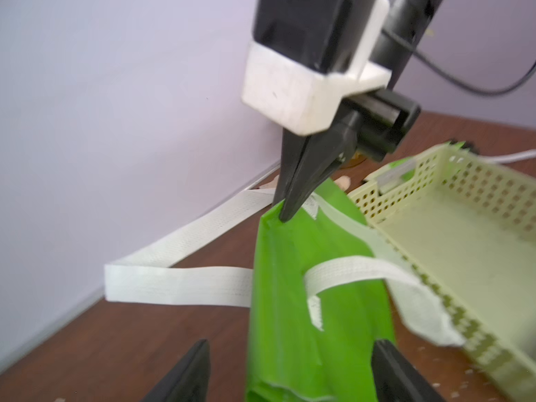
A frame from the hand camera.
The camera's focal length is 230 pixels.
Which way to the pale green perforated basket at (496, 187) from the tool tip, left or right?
Right.

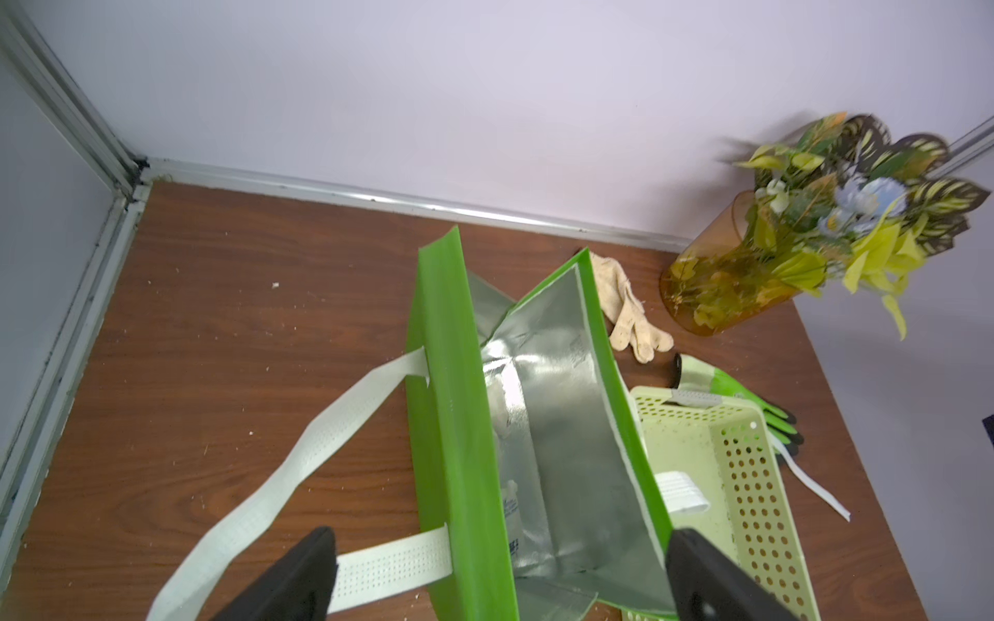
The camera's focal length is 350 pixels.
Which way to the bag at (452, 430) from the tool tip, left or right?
Left.

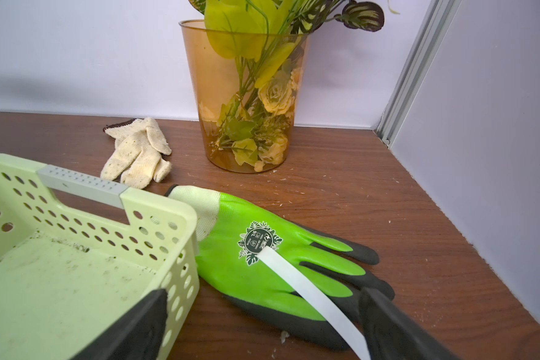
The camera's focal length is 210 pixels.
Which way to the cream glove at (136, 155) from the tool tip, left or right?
Left.

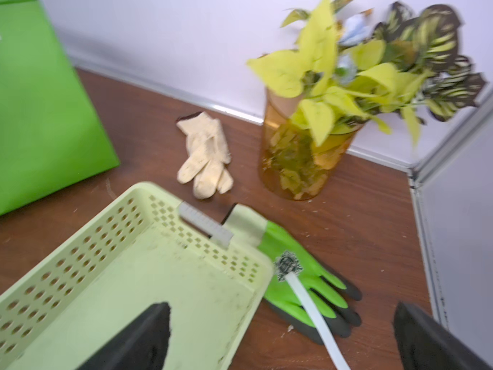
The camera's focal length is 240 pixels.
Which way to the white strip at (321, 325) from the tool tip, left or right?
Right.

